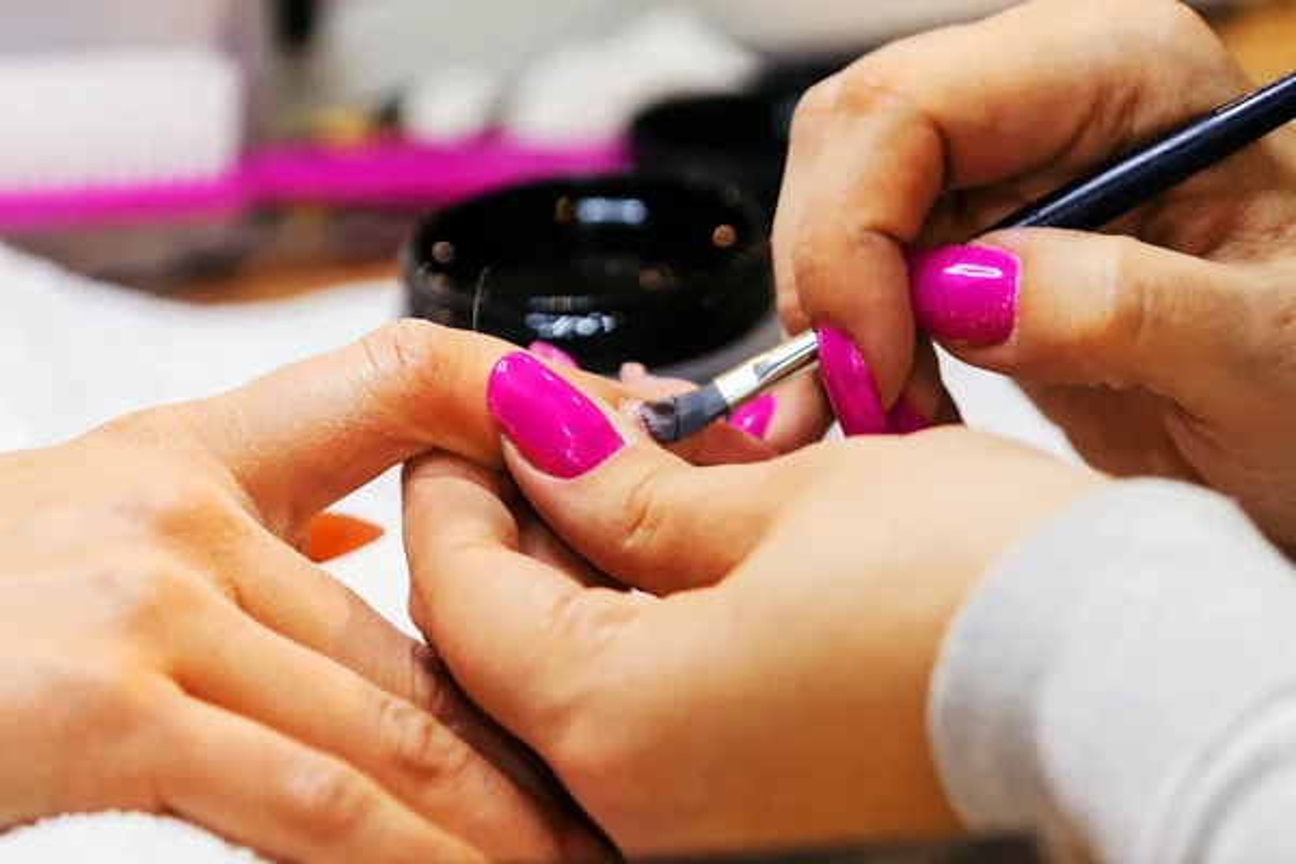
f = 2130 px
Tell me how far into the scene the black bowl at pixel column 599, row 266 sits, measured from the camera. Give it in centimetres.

Somewhere near 43.4 cm.

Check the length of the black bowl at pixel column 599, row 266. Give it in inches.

Around 2.9 in long.

